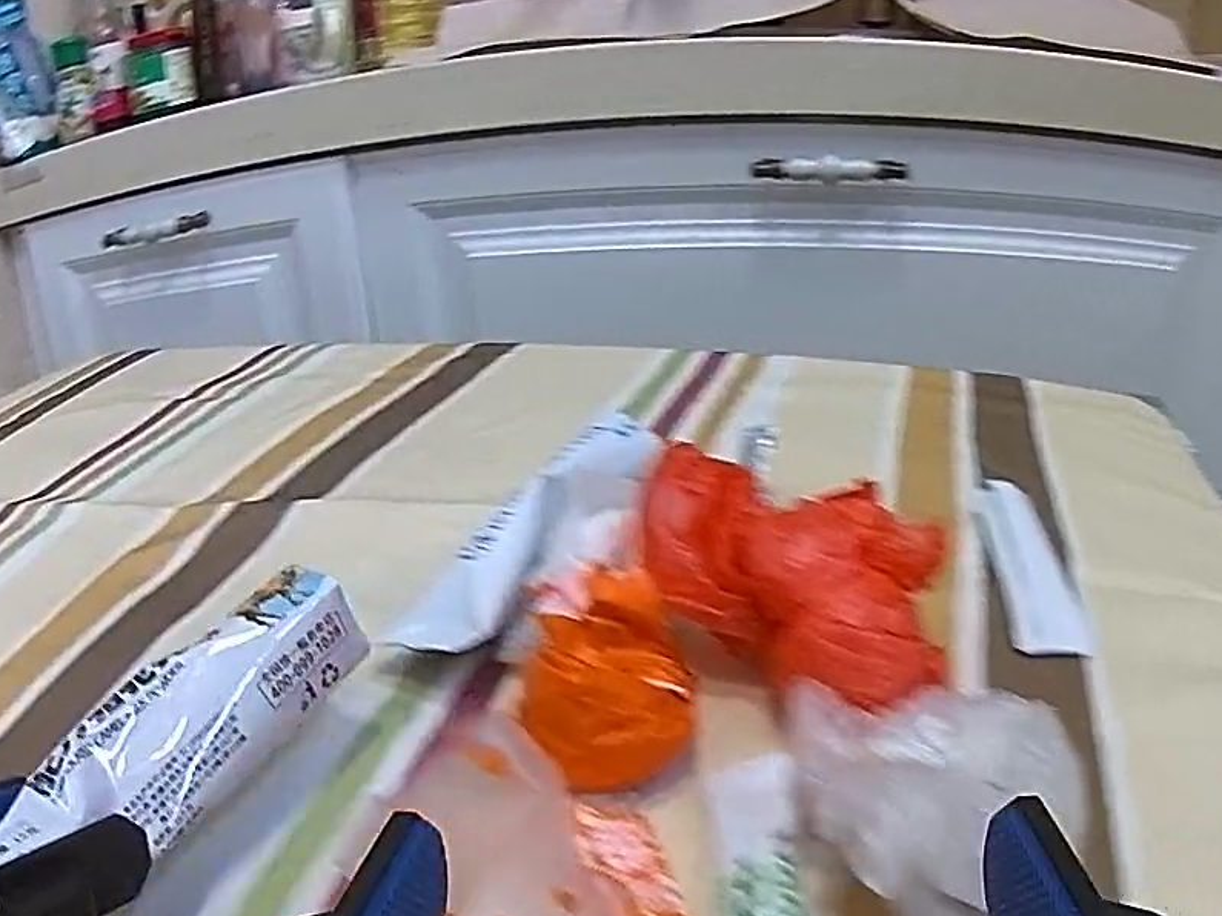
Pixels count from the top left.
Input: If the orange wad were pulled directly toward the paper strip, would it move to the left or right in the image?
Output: right
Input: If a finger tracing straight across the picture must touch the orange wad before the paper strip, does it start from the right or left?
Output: left
